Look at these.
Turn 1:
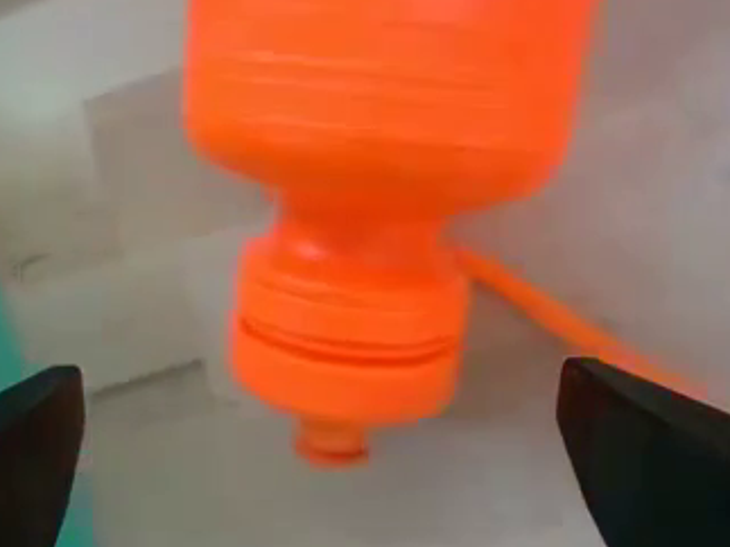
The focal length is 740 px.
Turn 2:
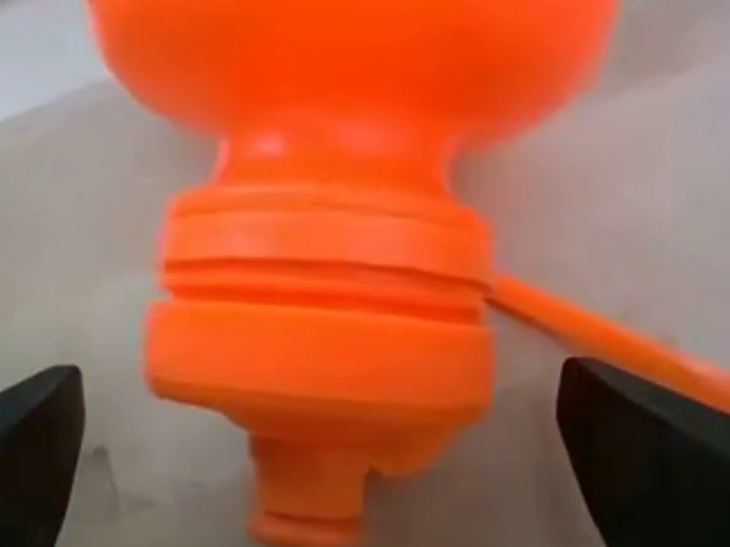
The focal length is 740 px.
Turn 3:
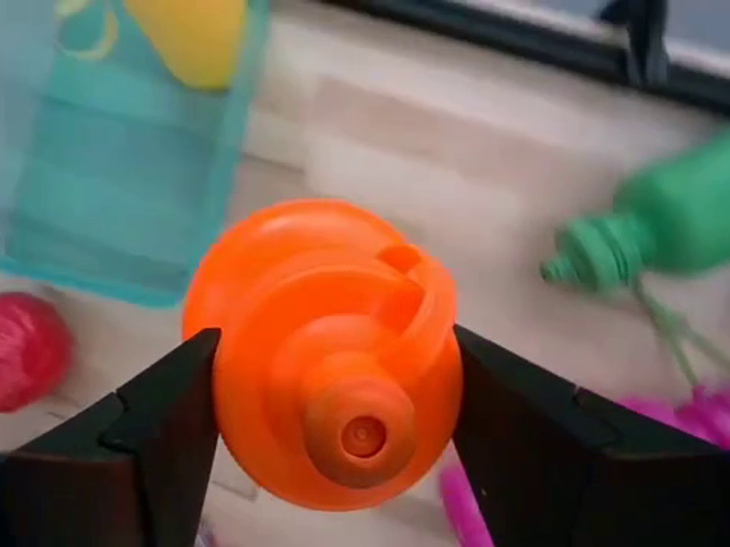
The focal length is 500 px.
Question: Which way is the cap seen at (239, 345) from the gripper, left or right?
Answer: Left

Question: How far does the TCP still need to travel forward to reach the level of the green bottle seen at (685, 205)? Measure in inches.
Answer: 6.8 inches

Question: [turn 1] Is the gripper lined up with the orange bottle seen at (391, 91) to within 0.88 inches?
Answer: Nope

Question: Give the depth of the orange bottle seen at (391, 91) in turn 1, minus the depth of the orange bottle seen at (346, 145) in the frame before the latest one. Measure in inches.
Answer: 0.9 inches

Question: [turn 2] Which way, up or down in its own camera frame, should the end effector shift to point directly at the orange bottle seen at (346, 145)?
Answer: Up

